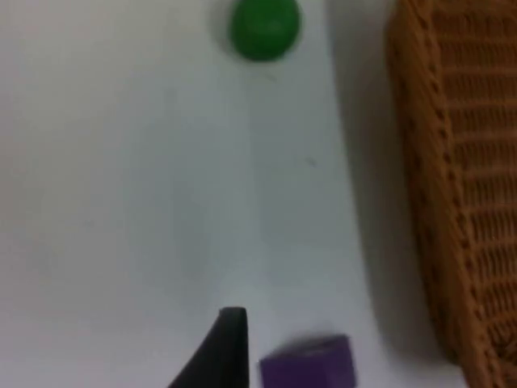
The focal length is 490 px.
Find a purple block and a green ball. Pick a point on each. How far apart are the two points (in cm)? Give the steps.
Purple block: at (308, 364), depth ≈ 26.7 cm
Green ball: at (264, 27), depth ≈ 28.4 cm
Offset across the image ≈ 18.8 cm
Depth offset = 28.4 - 26.7 = 1.7 cm
Straight-line distance = √(offset across the image² + depth offset²) = √(18.8² + 1.7²) = 18.9 cm
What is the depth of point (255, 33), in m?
0.287
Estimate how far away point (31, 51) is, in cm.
27.1
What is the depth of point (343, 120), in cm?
32.3
